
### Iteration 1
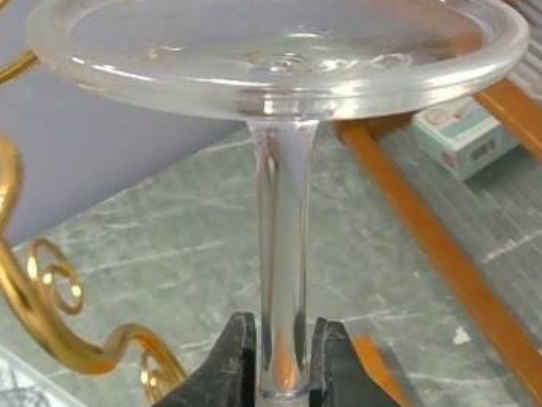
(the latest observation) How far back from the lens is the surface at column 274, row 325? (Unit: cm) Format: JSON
{"result_cm": 11}
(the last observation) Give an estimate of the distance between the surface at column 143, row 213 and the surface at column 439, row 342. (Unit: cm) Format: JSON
{"result_cm": 31}

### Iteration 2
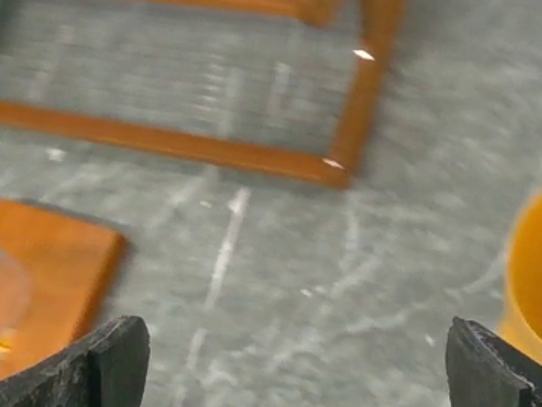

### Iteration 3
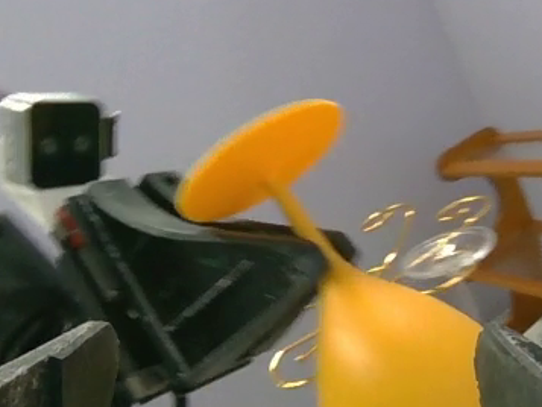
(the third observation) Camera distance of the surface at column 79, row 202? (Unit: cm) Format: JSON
{"result_cm": 30}
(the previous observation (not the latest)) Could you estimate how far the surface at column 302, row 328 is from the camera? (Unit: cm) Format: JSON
{"result_cm": 46}
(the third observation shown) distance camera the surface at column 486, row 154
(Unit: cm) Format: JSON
{"result_cm": 85}
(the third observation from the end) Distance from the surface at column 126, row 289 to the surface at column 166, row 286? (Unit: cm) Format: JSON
{"result_cm": 4}
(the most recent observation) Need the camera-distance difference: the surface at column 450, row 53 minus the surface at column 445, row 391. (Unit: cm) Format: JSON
{"result_cm": 80}
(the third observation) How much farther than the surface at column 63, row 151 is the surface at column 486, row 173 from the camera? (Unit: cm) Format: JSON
{"result_cm": 45}
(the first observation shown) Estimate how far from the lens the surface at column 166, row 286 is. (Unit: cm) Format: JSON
{"result_cm": 56}
